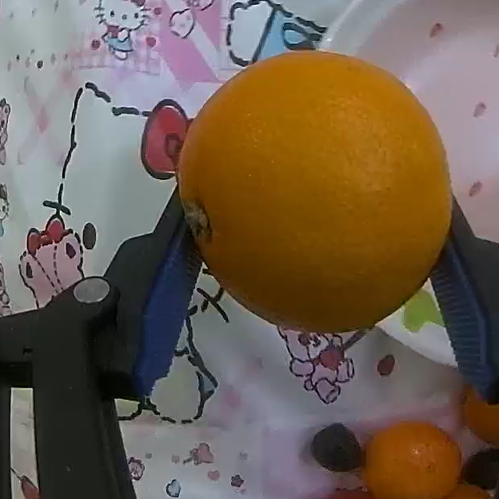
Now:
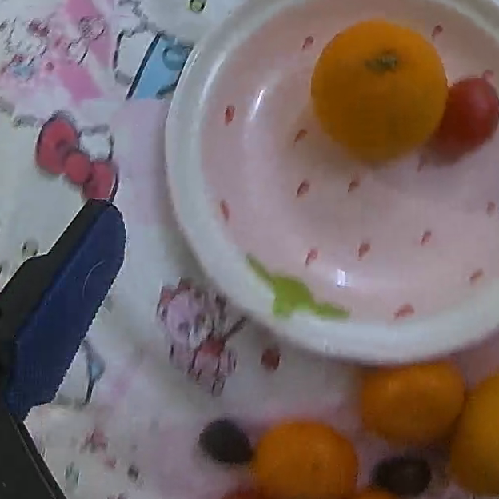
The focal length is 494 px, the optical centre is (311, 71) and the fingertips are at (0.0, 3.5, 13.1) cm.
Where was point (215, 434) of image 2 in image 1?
[324, 441]
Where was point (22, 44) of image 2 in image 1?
[117, 12]
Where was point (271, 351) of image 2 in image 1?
[387, 358]
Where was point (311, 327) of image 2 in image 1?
[437, 334]
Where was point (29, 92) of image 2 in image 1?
[128, 72]
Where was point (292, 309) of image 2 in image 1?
[422, 320]
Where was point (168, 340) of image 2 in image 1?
[287, 351]
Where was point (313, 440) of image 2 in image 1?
[420, 440]
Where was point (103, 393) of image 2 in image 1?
[214, 408]
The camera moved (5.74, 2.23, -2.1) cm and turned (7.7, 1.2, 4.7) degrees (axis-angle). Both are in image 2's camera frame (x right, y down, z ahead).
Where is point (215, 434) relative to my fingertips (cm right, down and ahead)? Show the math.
Same point in image 1: (324, 441)
Lens distortion: too large to triangulate
Depth by eye ≈ 15.9 cm
Right of the camera ≈ -4.0 cm
Down from the camera ≈ 14.9 cm
From the fingertips = (right, down, depth) - fingertips = (-4.0, 14.9, 15.9) - (0.0, 3.5, 13.1) = (-4.0, 11.4, 2.8) cm
If I closed now, would that point be between the fingertips? no
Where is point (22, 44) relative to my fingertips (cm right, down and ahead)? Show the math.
Same point in image 1: (117, 12)
Lens distortion: too large to triangulate
Depth by eye ≈ 21.8 cm
Right of the camera ≈ -14.6 cm
Down from the camera ≈ -1.4 cm
From the fingertips = (right, down, depth) - fingertips = (-14.6, -1.4, 21.8) - (0.0, 3.5, 13.1) = (-14.6, -4.9, 8.7) cm
If I closed now, would that point be between the fingertips? no
